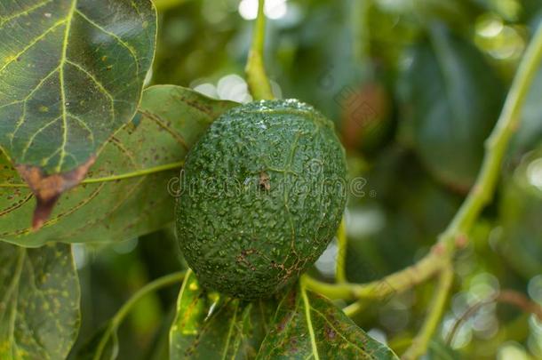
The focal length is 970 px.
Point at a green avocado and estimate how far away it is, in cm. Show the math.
Position in the image: (261, 197)
Edge pixels: (219, 290), (302, 103)
Apparent span = √((302 - 219)² + (290 - 103)²) = 205 px
True span ≈ 9.0 cm
Depth = focal length × true span / apparent span = 970 × 9.0 / 205 = 42.6 cm
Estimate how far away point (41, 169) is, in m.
0.362
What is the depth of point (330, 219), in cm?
43.4
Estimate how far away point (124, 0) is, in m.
0.416
